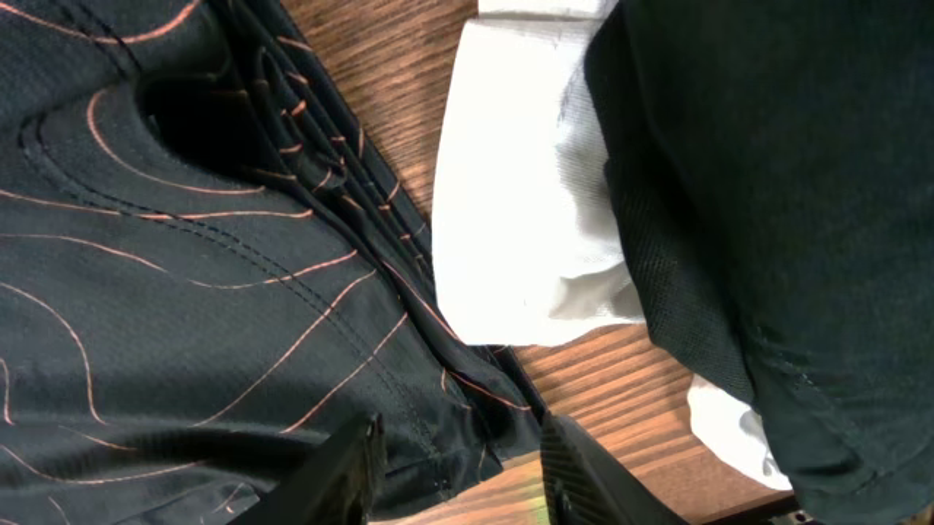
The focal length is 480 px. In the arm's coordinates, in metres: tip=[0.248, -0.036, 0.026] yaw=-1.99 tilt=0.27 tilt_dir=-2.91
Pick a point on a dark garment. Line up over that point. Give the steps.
Dark garment: pixel (222, 321)
Where the gripper would land: (441, 319)
Gap right in the image ≈ -0.052 m
Gap up in the image ≈ 0.006 m
Image right, in the arm's axes = (cos(yaw), sin(yaw)) = (cos(-1.99), sin(-1.99)) = (-0.407, -0.913)
Image up, in the arm's axes = (-sin(yaw), cos(yaw)) = (0.913, -0.407)
Move = gap right × image right + gap up × image up = -0.052 × (-0.407, -0.913) + 0.006 × (0.913, -0.407) = (0.027, 0.045) m
Target = tip + move = (0.248, -0.036) + (0.027, 0.045) = (0.275, 0.009) m
Length of the move = √(0.027² + 0.045²) = 0.052 m
Lined up already (within 0.02 m)? 0.052 ≥ 0.02, so no
